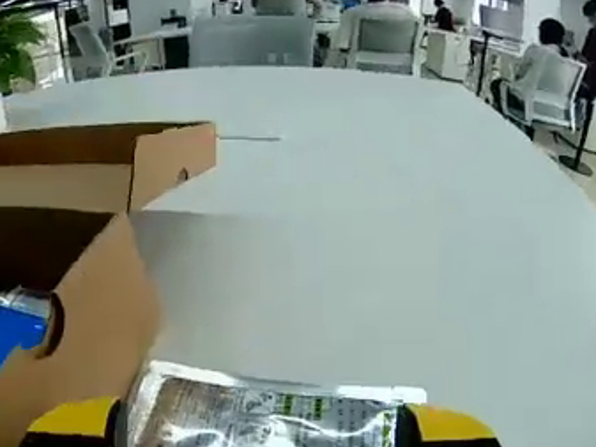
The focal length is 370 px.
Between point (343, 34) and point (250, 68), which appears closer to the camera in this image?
point (250, 68)

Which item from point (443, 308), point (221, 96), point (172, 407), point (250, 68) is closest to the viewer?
point (172, 407)

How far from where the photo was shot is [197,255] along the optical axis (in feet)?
0.964

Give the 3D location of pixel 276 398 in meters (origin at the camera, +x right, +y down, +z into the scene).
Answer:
(-0.010, 0.096, 0.188)

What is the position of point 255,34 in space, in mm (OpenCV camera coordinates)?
(-134, -684, 1218)

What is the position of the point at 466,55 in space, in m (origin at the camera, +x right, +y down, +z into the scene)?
(2.584, -2.509, 4.805)

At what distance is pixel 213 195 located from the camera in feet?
1.237

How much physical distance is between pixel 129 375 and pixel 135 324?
3.0 centimetres

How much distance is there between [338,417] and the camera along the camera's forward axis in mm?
179

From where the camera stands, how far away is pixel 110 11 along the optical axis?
4.669 meters

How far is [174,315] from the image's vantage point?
23.8 cm

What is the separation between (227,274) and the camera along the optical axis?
0.904 feet

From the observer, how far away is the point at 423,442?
80 millimetres

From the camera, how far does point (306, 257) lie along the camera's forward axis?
0.971 ft

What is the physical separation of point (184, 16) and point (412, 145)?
17.336ft

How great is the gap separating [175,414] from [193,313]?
0.078 m

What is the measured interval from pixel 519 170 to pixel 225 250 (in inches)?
16.84

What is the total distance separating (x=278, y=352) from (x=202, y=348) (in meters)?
0.047

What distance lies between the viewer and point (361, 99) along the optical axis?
0.717 metres

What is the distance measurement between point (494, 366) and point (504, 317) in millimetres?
50

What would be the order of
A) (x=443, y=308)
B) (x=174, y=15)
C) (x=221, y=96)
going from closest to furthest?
(x=443, y=308) < (x=221, y=96) < (x=174, y=15)

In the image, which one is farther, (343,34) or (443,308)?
(343,34)

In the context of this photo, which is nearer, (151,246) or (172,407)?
(172,407)
